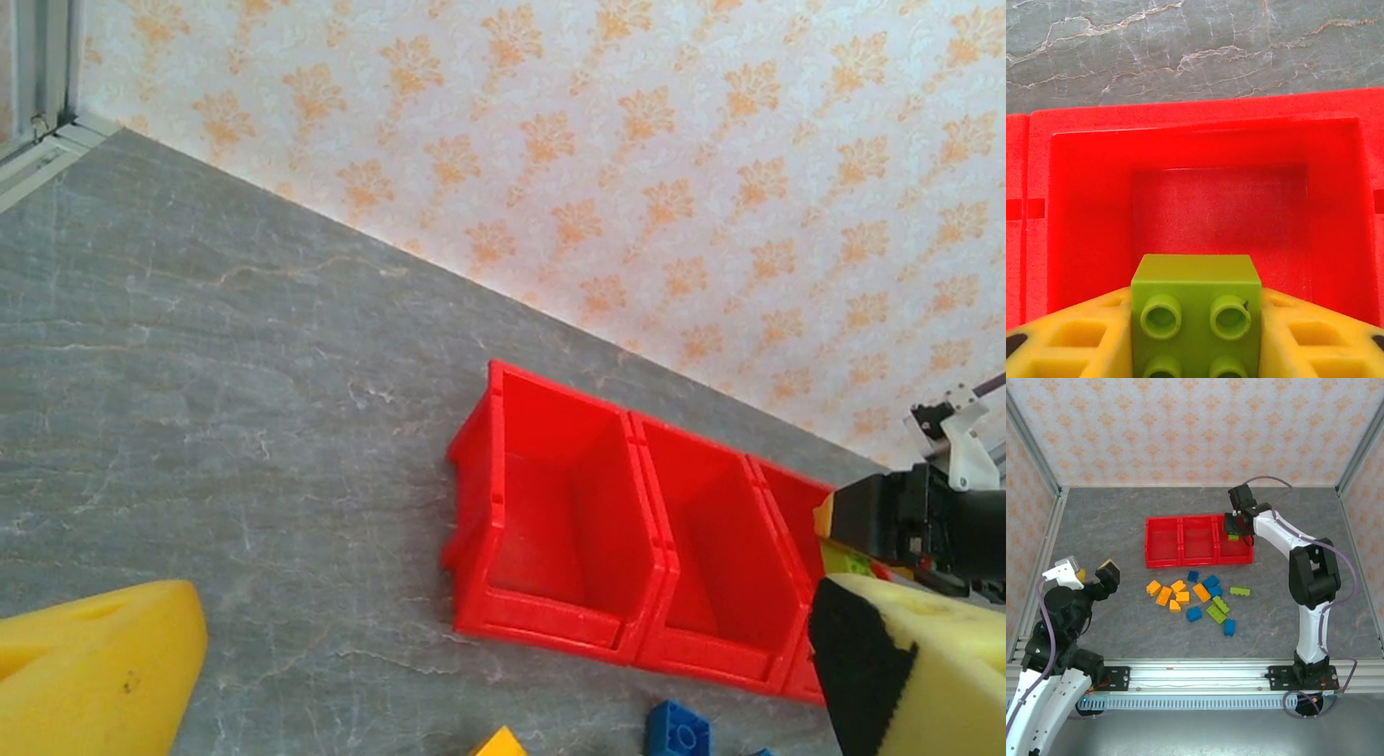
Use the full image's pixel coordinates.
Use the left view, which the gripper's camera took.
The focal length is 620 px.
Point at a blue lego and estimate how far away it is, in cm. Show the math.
Pixel: (679, 732)
Edges: (644, 727), (711, 727)
Size in the image = 711 - 644 = 67 px
True size: about 4.1 cm
Distance from the camera = focal length * true size / size in the image = 620 * 4.1 / 67 = 37.9 cm
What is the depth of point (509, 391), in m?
0.45
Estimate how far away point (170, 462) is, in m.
0.36
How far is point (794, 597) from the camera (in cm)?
42.0
